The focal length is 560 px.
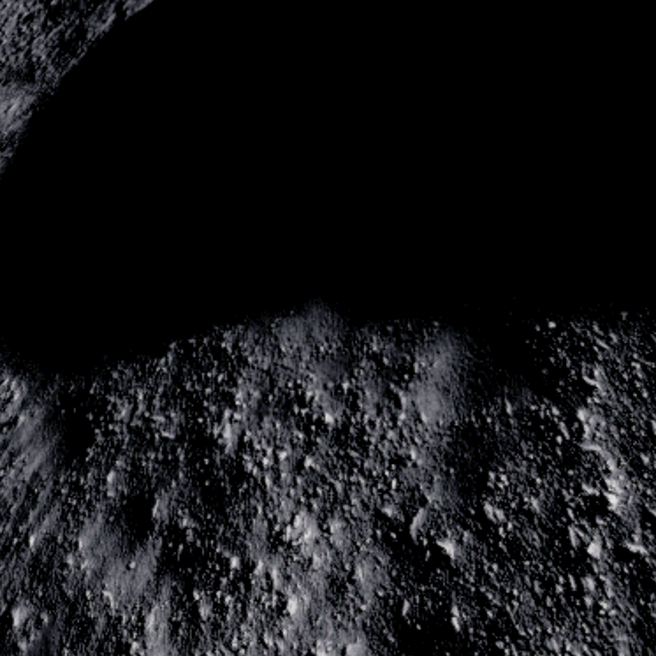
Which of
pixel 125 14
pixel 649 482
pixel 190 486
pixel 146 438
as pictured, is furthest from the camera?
pixel 125 14

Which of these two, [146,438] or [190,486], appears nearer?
[190,486]

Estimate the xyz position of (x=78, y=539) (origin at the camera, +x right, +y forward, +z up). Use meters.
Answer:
(-1.86, 4.88, -1.60)

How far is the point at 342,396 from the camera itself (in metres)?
4.51

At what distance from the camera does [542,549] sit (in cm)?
333

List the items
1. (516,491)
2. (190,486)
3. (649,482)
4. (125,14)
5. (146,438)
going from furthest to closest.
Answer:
1. (125,14)
2. (146,438)
3. (190,486)
4. (516,491)
5. (649,482)

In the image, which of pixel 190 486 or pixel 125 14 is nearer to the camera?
pixel 190 486

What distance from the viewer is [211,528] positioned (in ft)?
14.3

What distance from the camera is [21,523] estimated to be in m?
5.30

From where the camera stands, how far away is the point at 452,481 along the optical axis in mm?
3791

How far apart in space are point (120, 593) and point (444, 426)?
254cm

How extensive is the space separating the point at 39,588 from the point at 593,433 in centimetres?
420

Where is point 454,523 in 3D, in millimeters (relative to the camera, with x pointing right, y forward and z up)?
(842, 3647, -1233)

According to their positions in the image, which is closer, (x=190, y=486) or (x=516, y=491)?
(x=516, y=491)

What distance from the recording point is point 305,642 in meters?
3.68

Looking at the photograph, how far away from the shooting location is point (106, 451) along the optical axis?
533 centimetres

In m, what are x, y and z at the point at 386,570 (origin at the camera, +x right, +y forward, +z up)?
(0.41, 3.69, -1.51)

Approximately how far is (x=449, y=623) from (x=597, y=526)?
3.37 feet

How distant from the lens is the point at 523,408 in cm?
382

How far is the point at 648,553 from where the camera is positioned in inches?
121

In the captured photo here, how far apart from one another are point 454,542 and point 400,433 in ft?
2.77

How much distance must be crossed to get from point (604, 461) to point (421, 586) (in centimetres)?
136

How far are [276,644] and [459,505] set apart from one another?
1.39 meters
